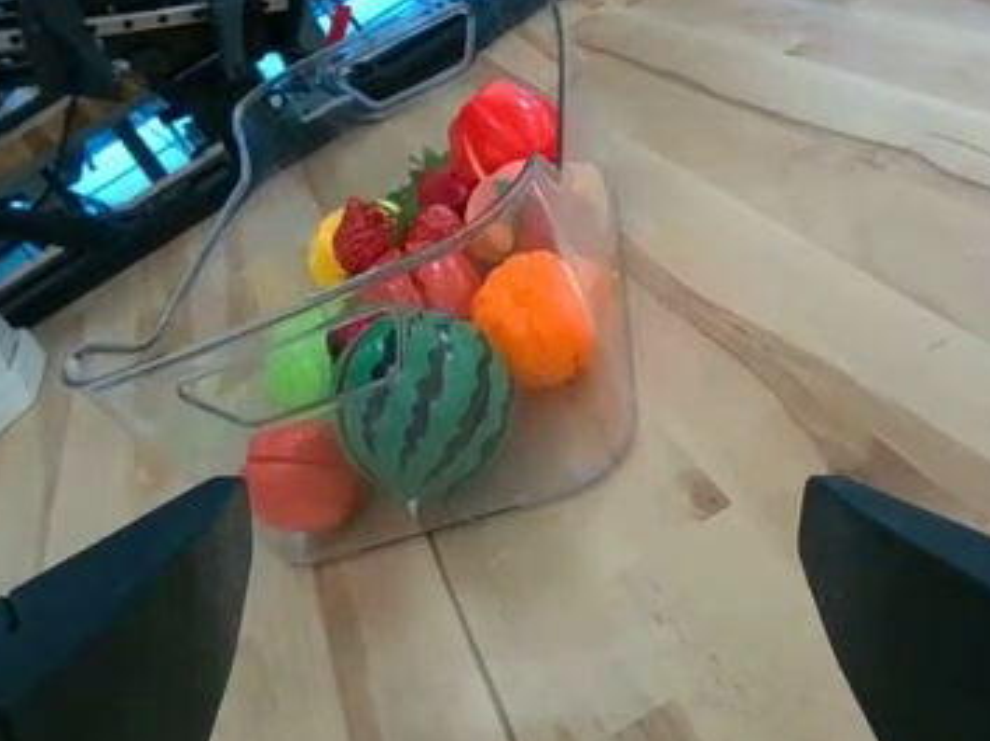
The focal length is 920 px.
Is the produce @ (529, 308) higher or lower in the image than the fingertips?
Higher.

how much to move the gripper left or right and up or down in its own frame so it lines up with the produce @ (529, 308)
Right 0.011 m / down 0.038 m.

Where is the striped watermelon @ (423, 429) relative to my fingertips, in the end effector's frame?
Left 0.025 m / down 0.065 m / forward 0.167 m.

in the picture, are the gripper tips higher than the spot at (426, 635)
Yes.

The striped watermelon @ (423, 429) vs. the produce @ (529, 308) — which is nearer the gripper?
The striped watermelon.

